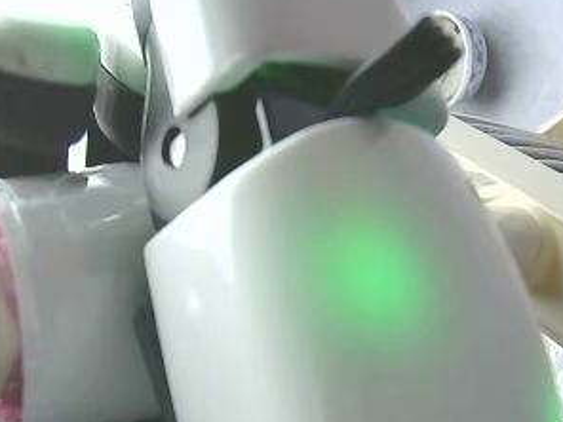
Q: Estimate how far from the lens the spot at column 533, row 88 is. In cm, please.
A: about 26.3 centimeters
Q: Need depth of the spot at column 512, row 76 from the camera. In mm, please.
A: about 272 millimeters
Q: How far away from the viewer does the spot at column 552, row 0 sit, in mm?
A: about 255 millimeters
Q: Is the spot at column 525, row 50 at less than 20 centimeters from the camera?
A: no
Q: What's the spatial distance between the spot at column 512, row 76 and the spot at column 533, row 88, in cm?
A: about 1.2 centimeters
